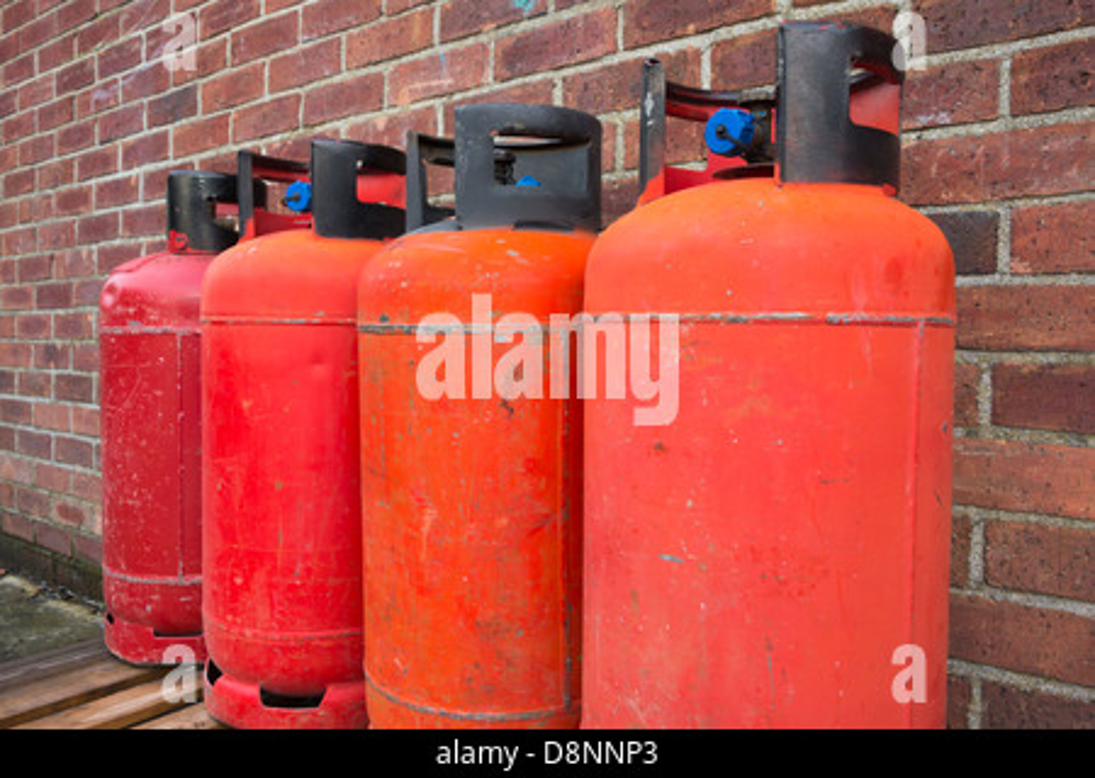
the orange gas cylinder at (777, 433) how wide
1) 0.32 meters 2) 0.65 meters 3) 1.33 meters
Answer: 1
